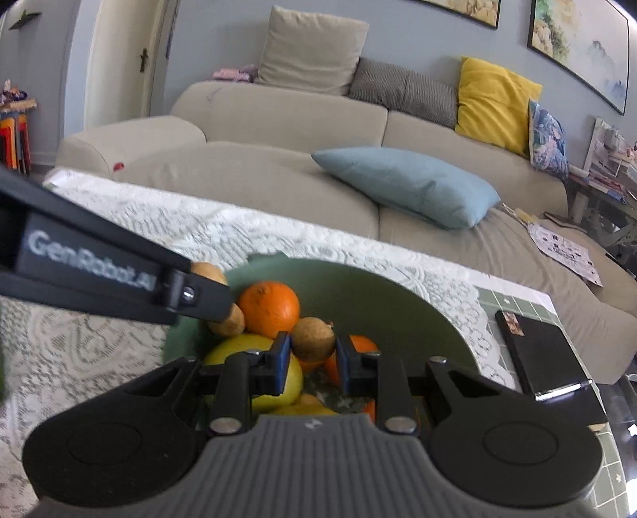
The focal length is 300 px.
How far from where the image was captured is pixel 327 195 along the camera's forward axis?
2.200 ft

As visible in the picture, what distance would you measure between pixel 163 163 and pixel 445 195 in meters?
0.716

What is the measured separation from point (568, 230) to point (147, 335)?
1.415 m

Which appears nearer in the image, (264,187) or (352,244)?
(352,244)

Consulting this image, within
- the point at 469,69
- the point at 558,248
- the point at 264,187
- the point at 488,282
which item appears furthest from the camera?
the point at 469,69

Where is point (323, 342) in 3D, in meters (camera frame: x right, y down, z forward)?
(0.004, 0.034, 0.138)

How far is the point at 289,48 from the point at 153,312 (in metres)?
1.401

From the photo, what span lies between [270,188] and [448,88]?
1041mm

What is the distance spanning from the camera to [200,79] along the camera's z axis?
127.4 cm

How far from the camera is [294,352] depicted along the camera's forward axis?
0.461ft

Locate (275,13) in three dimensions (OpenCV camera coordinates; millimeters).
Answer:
(-175, -1150, 968)

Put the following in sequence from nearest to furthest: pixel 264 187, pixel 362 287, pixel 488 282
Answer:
1. pixel 362 287
2. pixel 488 282
3. pixel 264 187

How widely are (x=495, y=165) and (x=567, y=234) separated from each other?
431 millimetres

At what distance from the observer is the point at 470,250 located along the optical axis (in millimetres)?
584

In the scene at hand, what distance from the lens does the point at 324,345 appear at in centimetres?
13.8

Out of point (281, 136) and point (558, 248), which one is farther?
point (281, 136)

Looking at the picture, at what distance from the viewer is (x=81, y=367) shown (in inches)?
7.37

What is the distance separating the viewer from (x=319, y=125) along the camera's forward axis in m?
1.123

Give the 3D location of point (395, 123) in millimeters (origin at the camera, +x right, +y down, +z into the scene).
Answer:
(335, -600, 1101)

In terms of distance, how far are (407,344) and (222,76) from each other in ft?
4.822

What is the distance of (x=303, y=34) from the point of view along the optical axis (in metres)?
1.015

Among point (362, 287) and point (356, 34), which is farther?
point (356, 34)

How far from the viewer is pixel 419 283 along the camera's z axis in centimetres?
41.9
